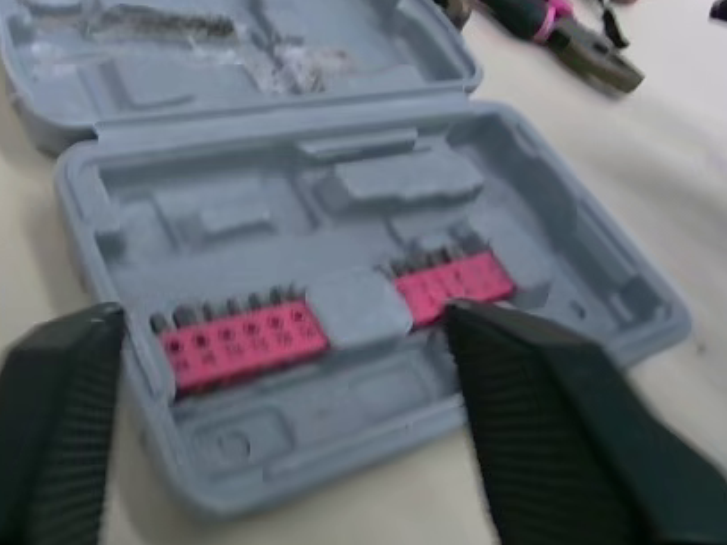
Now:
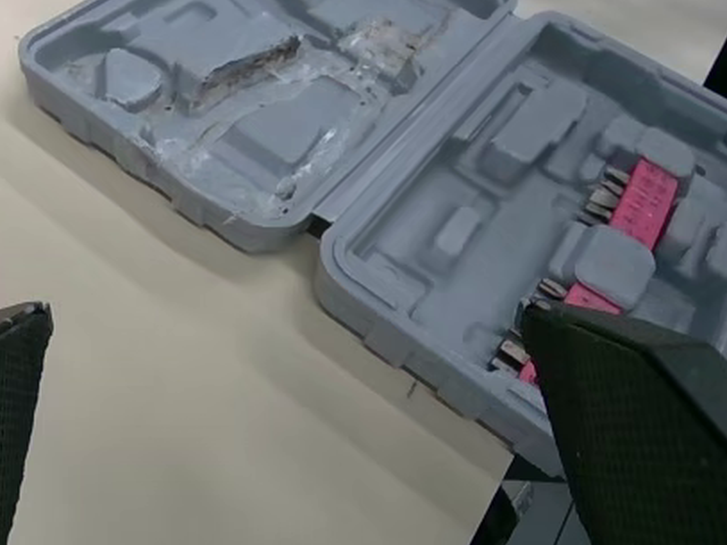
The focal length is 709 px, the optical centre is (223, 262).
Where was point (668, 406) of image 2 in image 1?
on the gripper
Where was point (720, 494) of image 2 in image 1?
on the gripper
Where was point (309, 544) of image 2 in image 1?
out of view
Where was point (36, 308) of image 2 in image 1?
on the gripper
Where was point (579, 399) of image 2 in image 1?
on the gripper
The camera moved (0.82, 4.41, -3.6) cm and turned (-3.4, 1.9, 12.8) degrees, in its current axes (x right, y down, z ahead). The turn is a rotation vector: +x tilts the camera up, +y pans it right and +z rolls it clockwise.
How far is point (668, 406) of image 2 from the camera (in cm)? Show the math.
In image 1: it moves with the camera, so can't triangulate
Depth by eye ≈ 6.8 cm
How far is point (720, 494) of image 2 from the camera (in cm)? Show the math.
In image 1: it moves with the camera, so can't triangulate
Depth by eye ≈ 6.1 cm
